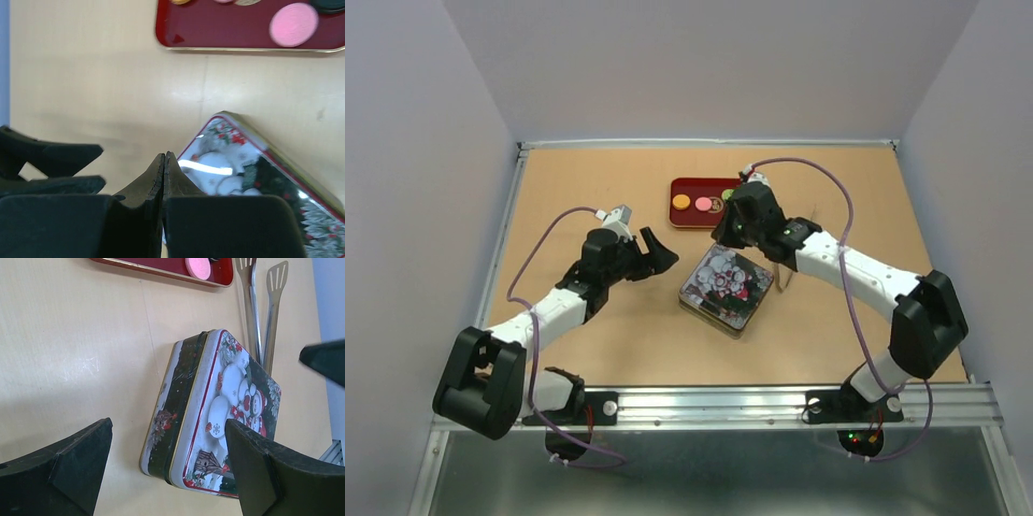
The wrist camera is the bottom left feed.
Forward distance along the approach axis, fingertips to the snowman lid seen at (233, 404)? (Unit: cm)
about 7.0 cm

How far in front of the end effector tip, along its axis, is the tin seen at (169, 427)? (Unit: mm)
about 41 mm

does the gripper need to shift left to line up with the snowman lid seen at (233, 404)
no

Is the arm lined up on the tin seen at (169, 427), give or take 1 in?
no

